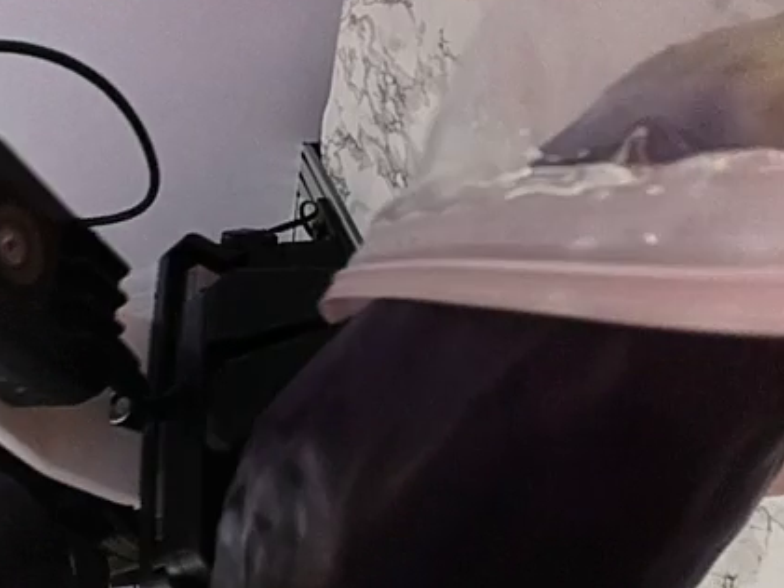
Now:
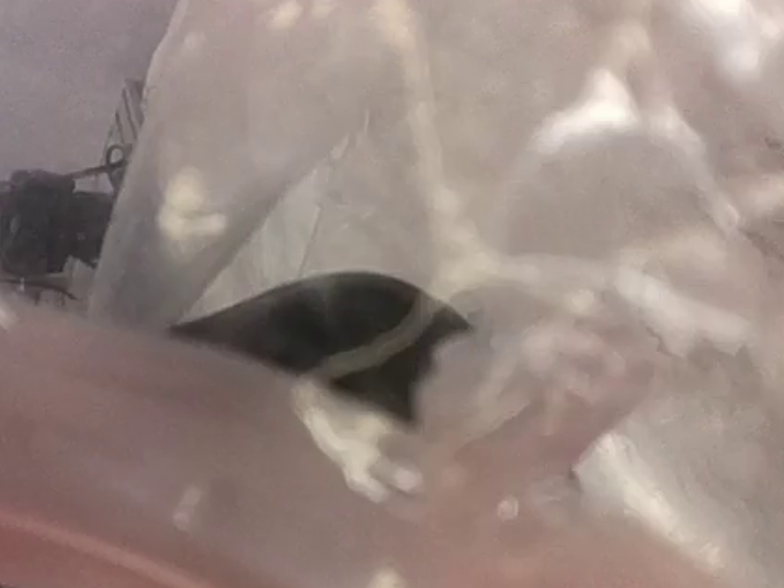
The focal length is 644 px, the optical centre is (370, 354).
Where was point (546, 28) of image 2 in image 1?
[605, 19]
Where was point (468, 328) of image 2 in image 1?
hidden
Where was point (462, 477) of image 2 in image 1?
hidden
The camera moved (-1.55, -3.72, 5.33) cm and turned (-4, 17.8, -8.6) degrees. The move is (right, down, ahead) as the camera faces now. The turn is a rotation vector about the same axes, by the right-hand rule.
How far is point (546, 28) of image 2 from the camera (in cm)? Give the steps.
In image 1: (605, 19)
Lens distortion: too large to triangulate
Depth ≈ 20.6 cm
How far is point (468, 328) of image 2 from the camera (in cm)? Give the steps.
In image 1: hidden, so can't triangulate
Depth ≈ 24.8 cm
